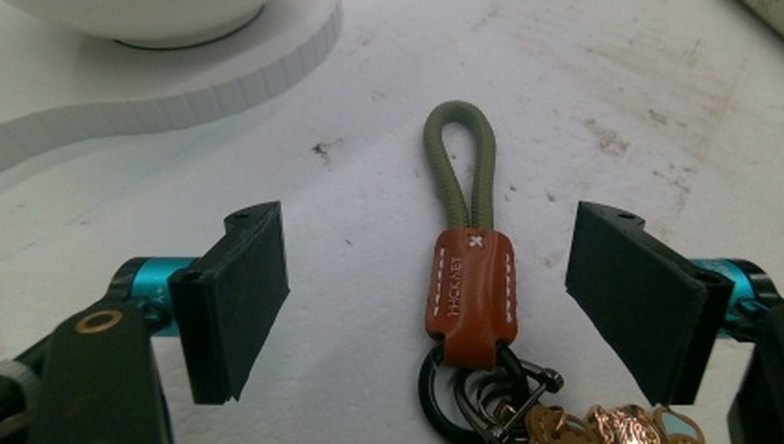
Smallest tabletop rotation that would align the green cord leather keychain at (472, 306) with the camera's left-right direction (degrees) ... 88°
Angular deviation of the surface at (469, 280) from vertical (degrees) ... 74°
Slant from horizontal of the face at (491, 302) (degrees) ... 6°
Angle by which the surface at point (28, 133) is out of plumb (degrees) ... 17°
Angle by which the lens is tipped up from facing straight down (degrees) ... 35°
